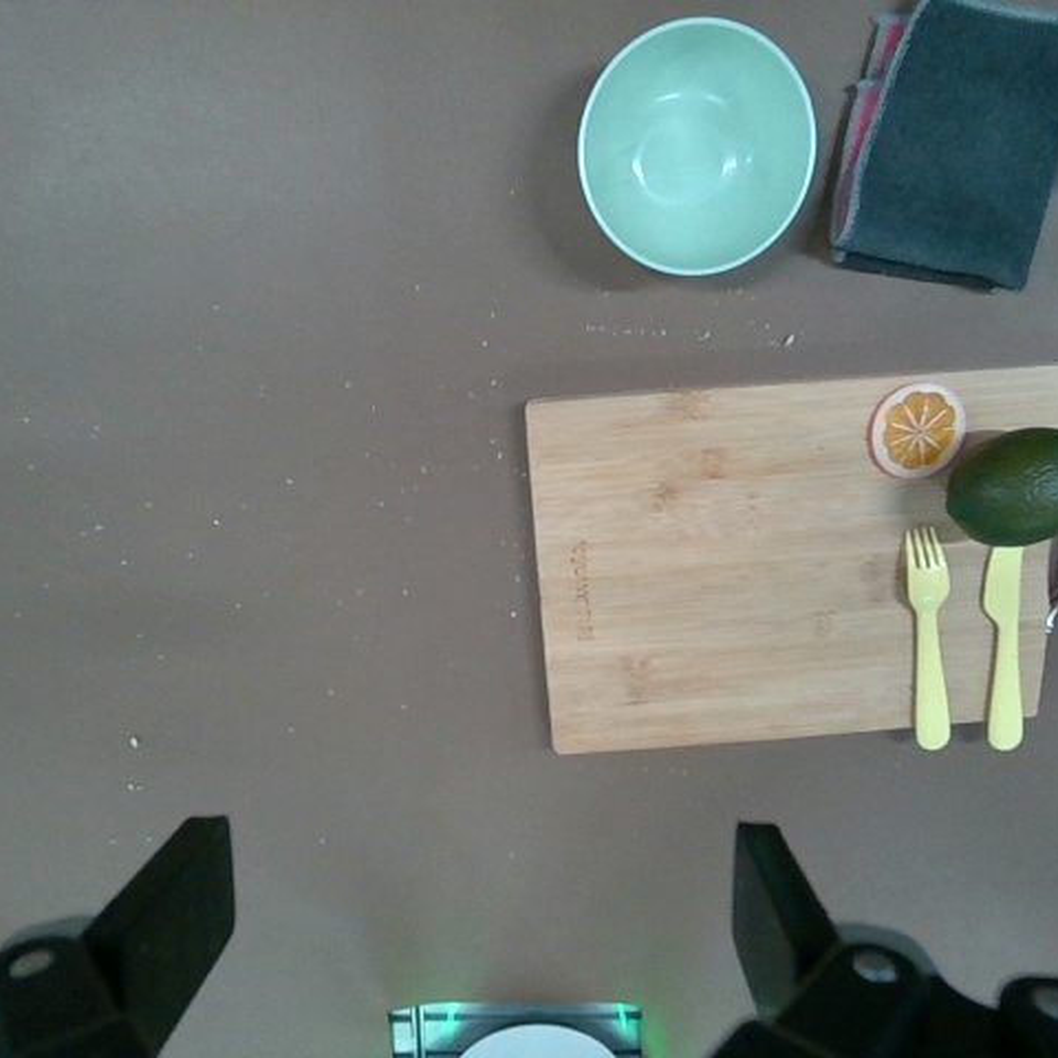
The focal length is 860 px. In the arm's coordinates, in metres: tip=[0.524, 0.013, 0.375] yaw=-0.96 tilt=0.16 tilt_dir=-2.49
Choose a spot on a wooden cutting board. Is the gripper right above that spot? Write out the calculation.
Wooden cutting board: at (721, 527)
Spot straight below the gripper: (519, 459)
Error right in the image ≈ 0.125 m
Error up in the image ≈ -0.041 m
Image right, in the arm's axes = (cos(yaw), sin(yaw)) = (cos(-0.96), sin(-0.96)) = (0.574, -0.819)
Image up, in the arm's axes = (-sin(yaw), cos(yaw)) = (0.819, 0.574)
Move = error right * image right + error up * image up = 0.125 * (0.574, -0.819) + (-0.041) * (0.819, 0.574) = (0.038, -0.126) m
New position = tip + move = (0.524, 0.013) + (0.038, -0.126) = (0.562, -0.113) m
Distance to move = sqrt(0.038^2 + (-0.126)^2) = 0.132 m
Lined up (within 0.02 m)? 0.132 >= 0.02, so no
